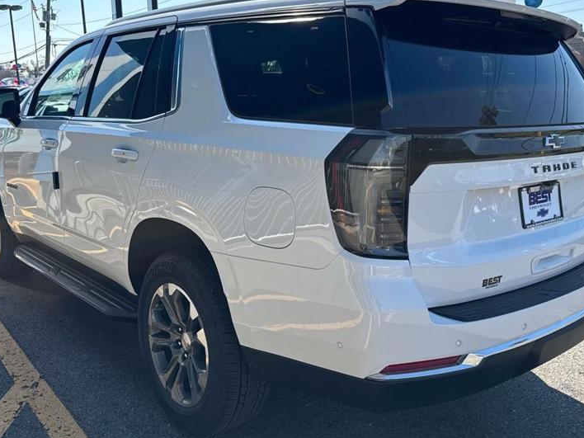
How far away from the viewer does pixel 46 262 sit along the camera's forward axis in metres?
4.18

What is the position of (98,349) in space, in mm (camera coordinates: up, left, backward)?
(-809, 1202, -3875)

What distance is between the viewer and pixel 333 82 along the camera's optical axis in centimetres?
220

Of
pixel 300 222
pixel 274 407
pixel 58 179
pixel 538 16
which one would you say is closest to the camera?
pixel 300 222

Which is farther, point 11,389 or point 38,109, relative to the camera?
point 38,109

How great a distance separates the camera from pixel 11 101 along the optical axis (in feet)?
14.9

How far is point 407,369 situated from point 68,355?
2.46m

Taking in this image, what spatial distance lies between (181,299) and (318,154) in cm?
112

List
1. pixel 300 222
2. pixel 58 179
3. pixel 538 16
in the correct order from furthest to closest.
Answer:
pixel 58 179 > pixel 538 16 > pixel 300 222

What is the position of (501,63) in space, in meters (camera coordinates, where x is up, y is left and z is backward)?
(0.66, -0.88, -2.48)

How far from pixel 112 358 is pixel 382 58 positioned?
2.56 meters

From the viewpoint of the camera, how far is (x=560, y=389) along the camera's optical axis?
10.6 feet

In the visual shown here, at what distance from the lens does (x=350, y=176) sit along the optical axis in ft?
6.75

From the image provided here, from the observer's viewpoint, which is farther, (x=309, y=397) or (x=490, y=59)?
(x=309, y=397)

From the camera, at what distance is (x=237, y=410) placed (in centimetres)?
261

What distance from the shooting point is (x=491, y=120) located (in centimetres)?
230

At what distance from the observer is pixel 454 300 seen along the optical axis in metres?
2.20

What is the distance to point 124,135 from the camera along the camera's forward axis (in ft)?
10.3

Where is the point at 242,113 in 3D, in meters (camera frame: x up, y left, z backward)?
(0.44, 0.20, -2.50)

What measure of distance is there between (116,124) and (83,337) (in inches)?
61.2

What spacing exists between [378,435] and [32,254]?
2.84 metres

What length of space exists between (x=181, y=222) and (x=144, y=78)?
3.06 ft

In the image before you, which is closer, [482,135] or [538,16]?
[482,135]
